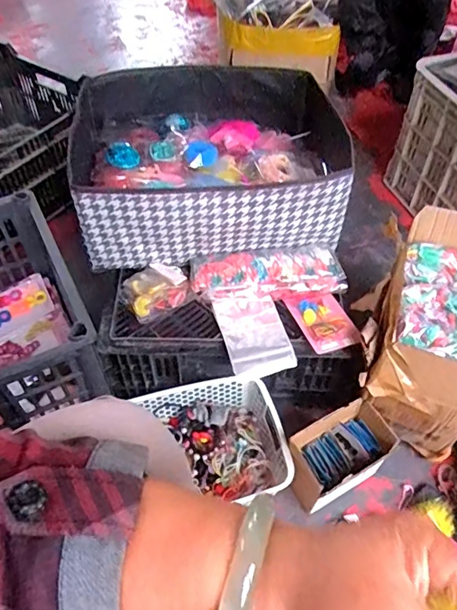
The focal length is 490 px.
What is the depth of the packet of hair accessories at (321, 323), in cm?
74.2
